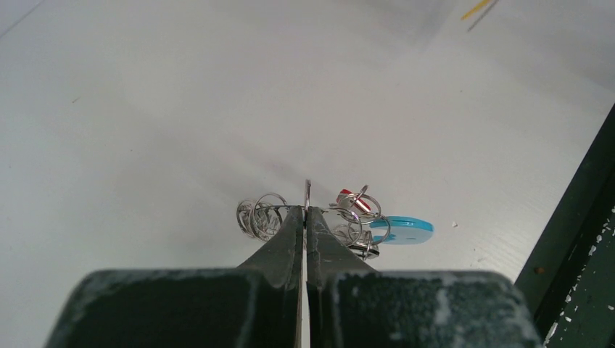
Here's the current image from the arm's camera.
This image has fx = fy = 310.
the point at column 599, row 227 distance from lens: 29 cm
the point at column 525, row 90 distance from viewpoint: 35 cm
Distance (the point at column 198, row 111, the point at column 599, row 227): 43 cm
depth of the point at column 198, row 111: 37 cm
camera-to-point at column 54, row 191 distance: 36 cm
